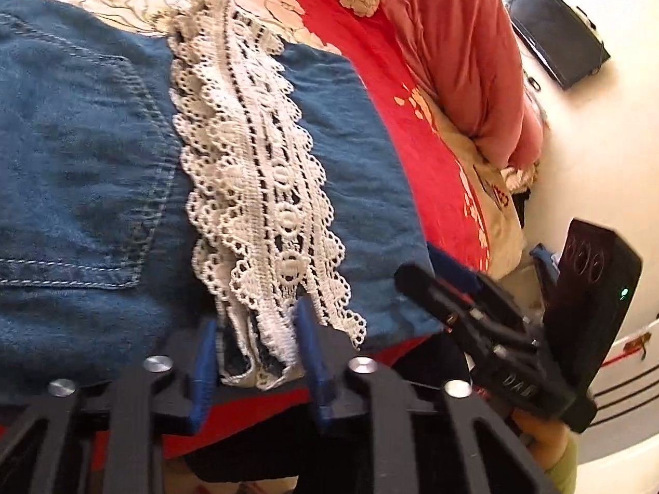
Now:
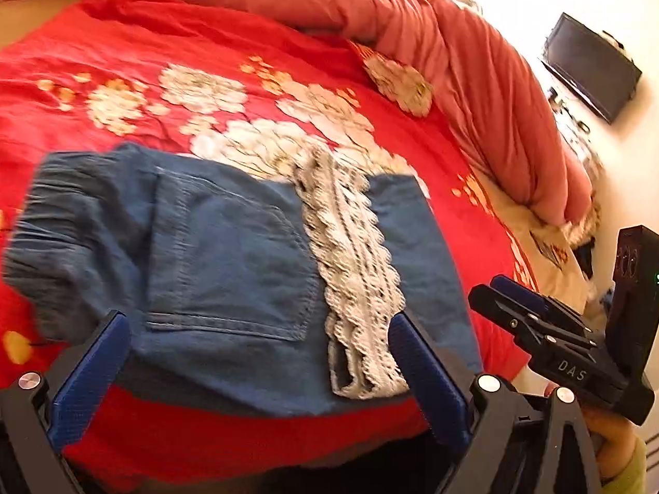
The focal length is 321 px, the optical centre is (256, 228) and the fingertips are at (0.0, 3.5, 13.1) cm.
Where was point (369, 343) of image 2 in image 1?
[262, 288]
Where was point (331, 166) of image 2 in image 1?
[227, 11]
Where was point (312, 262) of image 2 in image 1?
[169, 143]
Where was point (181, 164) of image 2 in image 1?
out of view
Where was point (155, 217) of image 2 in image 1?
out of view
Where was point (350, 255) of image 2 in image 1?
[238, 128]
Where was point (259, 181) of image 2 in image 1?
[113, 28]
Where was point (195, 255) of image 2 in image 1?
out of view
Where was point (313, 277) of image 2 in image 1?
[167, 169]
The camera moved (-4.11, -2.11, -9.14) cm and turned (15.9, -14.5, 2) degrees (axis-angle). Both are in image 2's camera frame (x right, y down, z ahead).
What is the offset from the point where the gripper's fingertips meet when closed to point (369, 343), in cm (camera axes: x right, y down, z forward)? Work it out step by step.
Match in image 1: (262, 288)
Lens distortion: too large to triangulate
Estimated depth ≈ 18.4 cm
Right of the camera ≈ 7.1 cm
Down from the camera ≈ 7.3 cm
Offset = (right, down, depth) − fingertips = (7.1, 7.3, 18.4) − (0.0, 3.5, 13.1) = (7.1, 3.8, 5.3) cm
Between the fingers? no
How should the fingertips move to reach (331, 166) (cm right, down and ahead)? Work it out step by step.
Match in image 1: (227, 11)
Lens distortion: too large to triangulate
Estimated depth ≈ 26.7 cm
Right of the camera ≈ 6.5 cm
Down from the camera ≈ -5.3 cm
Offset = (right, down, depth) − fingertips = (6.5, -5.3, 26.7) − (0.0, 3.5, 13.1) = (6.5, -8.8, 13.6) cm
Between the fingers? no
